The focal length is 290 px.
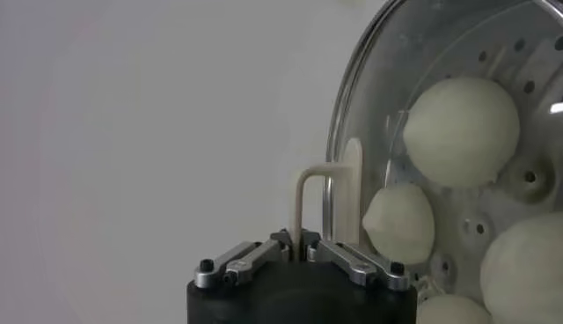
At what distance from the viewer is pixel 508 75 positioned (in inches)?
7.25

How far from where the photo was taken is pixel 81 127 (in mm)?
419

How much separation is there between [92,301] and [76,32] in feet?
1.299

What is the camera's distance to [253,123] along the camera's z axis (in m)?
0.447

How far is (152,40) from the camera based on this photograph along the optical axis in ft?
1.395

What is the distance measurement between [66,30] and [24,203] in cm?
25.7

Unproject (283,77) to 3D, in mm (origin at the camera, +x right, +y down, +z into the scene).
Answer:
(1, -132, 450)

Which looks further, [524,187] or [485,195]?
[485,195]

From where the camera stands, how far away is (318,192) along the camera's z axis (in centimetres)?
46.3

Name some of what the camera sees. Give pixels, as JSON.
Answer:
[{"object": "cover", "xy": [353, 190]}]

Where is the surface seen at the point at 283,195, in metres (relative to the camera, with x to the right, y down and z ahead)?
(0.001, 0.050, 0.458)

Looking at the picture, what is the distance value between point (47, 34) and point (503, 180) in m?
0.561

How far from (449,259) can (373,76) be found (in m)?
0.166

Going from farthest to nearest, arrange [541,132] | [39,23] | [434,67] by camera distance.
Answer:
[39,23] > [434,67] > [541,132]

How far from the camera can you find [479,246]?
20.4 cm

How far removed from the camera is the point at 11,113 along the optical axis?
40.9 cm

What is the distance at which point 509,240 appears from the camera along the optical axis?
0.441ft

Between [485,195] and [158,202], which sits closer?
[485,195]
